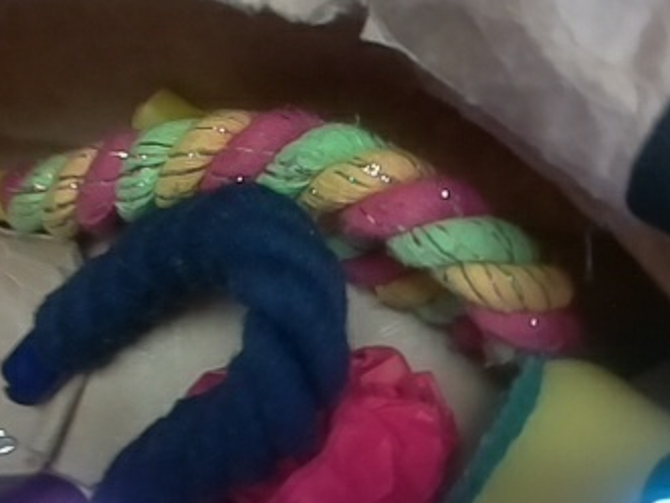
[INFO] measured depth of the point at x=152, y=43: 5 in
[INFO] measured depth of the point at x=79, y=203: 5 in
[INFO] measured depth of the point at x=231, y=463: 4 in
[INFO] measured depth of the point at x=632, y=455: 4 in
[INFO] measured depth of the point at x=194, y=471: 4 in
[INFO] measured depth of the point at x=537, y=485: 4 in
